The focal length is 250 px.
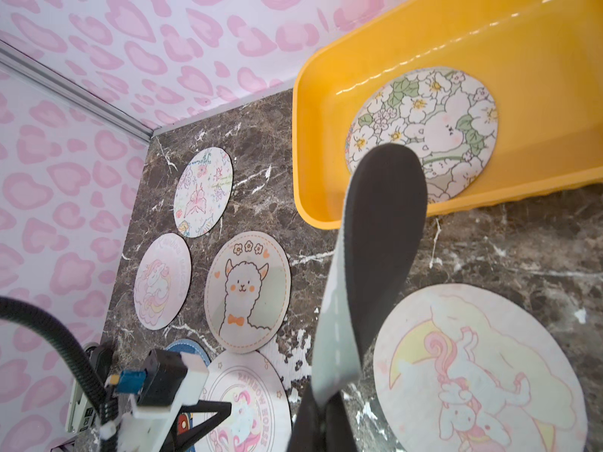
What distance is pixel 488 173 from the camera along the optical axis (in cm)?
26.8

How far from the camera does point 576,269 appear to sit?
0.219 metres

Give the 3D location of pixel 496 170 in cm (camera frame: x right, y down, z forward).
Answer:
(21.5, -5.7, 26.4)

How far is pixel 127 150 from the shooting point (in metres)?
0.724

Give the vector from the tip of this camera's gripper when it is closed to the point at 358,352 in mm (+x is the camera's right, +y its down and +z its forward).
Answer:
(7, -13, -14)

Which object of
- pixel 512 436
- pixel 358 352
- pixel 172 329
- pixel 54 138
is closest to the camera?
pixel 358 352

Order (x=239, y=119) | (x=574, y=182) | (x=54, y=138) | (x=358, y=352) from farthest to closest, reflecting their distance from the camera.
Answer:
(x=54, y=138)
(x=239, y=119)
(x=574, y=182)
(x=358, y=352)

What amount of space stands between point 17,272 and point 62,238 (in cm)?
9.2

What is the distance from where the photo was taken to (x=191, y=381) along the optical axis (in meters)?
0.218

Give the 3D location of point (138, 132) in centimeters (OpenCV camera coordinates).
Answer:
(-44.3, -24.0, 72.6)

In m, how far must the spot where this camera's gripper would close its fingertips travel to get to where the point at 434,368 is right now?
0.228

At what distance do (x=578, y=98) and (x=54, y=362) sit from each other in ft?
3.238

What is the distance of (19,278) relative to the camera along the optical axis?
556mm

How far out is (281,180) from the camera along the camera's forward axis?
43.2 centimetres

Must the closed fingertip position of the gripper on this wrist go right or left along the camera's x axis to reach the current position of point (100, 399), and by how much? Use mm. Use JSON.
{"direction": "left", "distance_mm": 155}

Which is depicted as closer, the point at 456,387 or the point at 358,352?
the point at 358,352

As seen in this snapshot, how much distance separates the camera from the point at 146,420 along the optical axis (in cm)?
21.2

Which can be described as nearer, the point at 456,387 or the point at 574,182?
the point at 574,182

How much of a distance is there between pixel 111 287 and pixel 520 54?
91.2cm

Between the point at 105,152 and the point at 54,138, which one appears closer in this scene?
the point at 54,138

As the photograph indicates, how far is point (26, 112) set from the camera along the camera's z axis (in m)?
0.567

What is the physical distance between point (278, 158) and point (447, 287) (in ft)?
1.049

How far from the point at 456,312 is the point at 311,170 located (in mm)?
235

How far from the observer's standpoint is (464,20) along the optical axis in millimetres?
298

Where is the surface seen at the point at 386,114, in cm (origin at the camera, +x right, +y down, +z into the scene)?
(11.7, -14.3, 34.0)

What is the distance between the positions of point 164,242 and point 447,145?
1.792 feet

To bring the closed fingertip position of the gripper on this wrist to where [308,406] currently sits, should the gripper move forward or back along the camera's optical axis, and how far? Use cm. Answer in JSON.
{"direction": "back", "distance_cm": 1.7}
